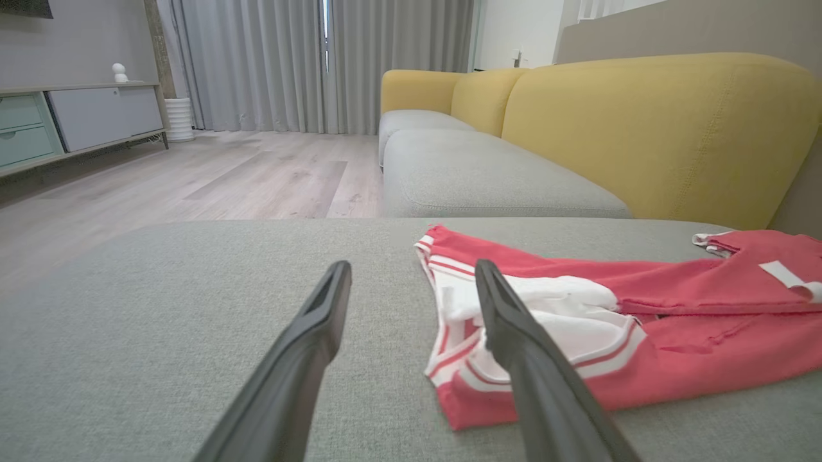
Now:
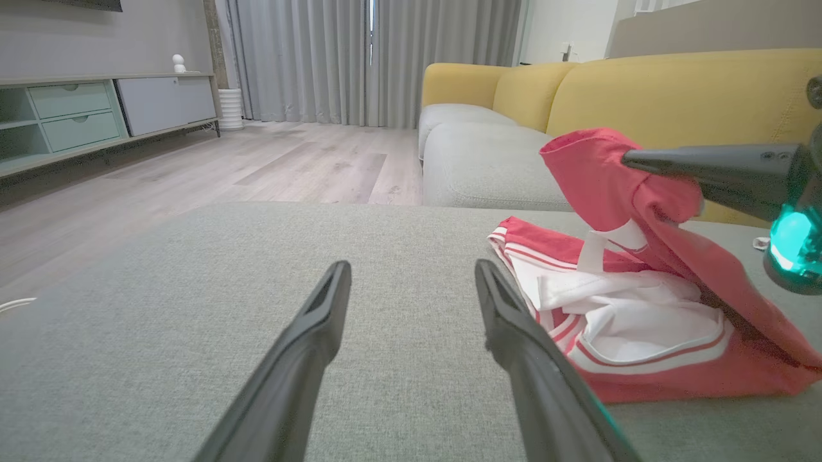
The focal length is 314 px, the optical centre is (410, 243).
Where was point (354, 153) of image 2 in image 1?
[314, 162]
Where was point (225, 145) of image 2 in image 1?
[173, 157]
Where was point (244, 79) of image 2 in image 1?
[194, 87]
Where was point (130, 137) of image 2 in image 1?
[65, 153]
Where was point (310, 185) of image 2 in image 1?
[267, 197]
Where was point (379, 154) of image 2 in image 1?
[339, 162]
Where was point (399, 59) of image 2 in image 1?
[356, 66]
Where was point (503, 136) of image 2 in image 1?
[459, 142]
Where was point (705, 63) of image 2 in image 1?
[642, 68]
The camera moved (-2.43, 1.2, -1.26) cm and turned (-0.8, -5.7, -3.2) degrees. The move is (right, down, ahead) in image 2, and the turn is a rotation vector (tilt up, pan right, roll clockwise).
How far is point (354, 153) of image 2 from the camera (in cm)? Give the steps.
Match in image 1: (314, 162)
Lens distortion: small
Corrected for the turn = (314, 162) rotated by (0.8, 5.7, 3.2) degrees = (352, 155)
Parallax in x = 352 - 354 = -2 px, too small to triangulate
Estimated depth ≈ 233.6 cm
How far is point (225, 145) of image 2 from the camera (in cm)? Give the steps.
Match in image 1: (173, 157)
Lens distortion: small
Corrected for the turn = (173, 157) rotated by (0.8, 5.7, 3.2) degrees = (223, 147)
Parallax in x = 223 - 225 = -2 px, too small to triangulate
Estimated depth ≈ 239.6 cm
